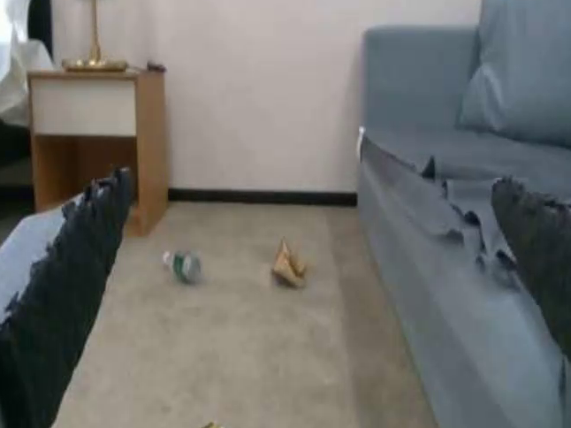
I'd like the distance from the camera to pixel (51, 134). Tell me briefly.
Estimated at 1.48 m.
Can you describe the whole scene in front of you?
I'm looking at a room with a beige floor, a pale wall and a dark baseboard, with a grey-blue sofa on the right and a wooden nightstand holding a brass-coloured lamp base on the left. On the floor between them lie a small clear bottle with a green label and a crumpled brownish-gold item. Dark, rough-edged gripper fingers reach in from both sides of the view.
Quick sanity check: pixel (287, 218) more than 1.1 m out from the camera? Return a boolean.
true
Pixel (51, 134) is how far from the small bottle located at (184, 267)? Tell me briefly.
roughly 0.67 m
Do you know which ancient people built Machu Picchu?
The Inca
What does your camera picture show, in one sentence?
It shows a small bottle and a crumpled brownish item lying on a beige floor between a wooden nightstand and a grey-blue sofa.
